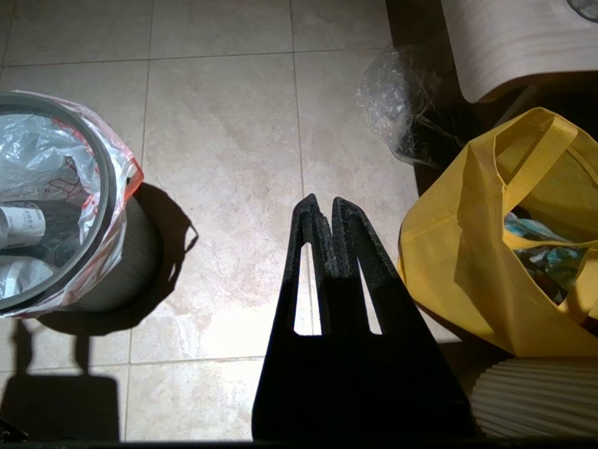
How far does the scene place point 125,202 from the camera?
45.7 cm

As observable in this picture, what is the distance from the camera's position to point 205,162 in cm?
76.2

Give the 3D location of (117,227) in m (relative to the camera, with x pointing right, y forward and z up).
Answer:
(-0.204, 0.445, -0.004)

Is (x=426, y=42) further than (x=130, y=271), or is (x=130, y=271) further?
(x=426, y=42)

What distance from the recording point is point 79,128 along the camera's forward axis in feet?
1.509

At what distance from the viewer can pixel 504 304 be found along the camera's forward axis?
50.6 cm

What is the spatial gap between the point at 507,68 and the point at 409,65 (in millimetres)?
442

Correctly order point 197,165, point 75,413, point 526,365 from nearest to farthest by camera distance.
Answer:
1. point 526,365
2. point 75,413
3. point 197,165

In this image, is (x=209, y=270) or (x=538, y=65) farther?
(x=209, y=270)

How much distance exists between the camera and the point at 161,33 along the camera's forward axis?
2.815ft

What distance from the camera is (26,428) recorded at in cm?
61.8

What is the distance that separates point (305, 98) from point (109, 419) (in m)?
0.665

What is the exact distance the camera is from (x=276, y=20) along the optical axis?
87.6cm

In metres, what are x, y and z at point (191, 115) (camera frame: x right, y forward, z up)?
(-0.215, 0.792, 0.215)

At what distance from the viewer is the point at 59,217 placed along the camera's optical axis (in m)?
0.456

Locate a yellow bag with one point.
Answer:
(527,275)

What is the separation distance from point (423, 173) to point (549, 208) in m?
0.298

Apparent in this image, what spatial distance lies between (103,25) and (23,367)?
698mm
